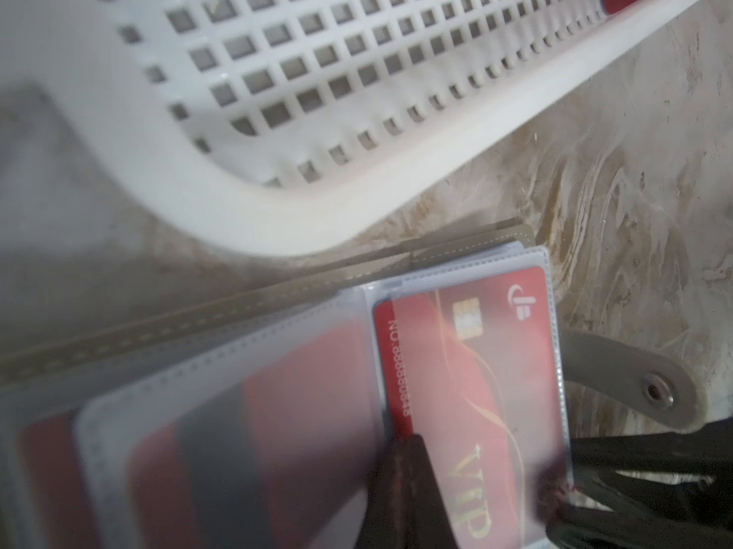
Seen from the wrist camera, is moving the red VIP card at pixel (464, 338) toward the white basket at pixel (277, 92) a move to the right or to the left?
left
Toward the red VIP card in the image: is the white basket at pixel (277, 92) moved up or down?
down
If the gripper were moved 4 cm forward, would its fingertips pass beyond the red VIP card?
yes
